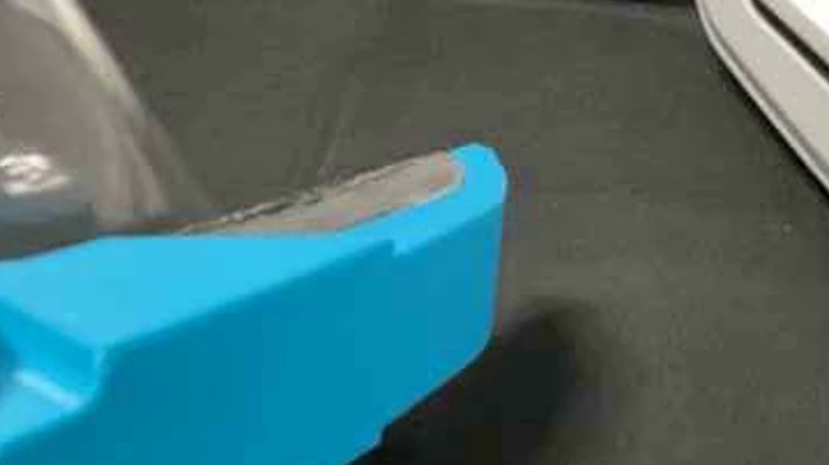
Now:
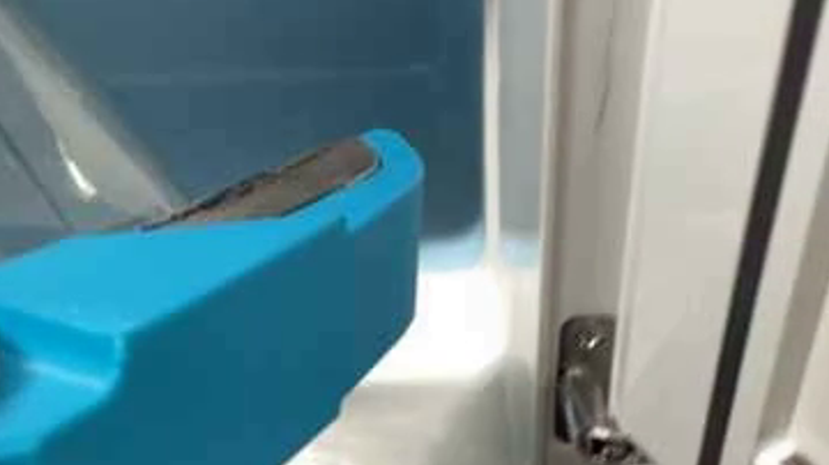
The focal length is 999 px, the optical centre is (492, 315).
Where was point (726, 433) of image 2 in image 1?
out of view
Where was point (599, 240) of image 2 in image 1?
out of view
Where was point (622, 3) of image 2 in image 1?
out of view
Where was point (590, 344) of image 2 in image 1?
out of view
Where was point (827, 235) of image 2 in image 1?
out of view
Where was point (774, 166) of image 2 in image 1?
out of view
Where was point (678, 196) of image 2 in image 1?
out of view
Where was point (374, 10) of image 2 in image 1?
out of view
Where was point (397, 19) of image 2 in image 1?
out of view
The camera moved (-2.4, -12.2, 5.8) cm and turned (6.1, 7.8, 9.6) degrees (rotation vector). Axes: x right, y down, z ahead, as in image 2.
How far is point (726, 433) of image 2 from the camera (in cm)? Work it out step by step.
Same point in image 1: out of view, so can't triangulate
Depth by eye ≈ 16.0 cm
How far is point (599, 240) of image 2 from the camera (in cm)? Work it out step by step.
Same point in image 1: out of view, so can't triangulate
Depth by eye ≈ 18.2 cm
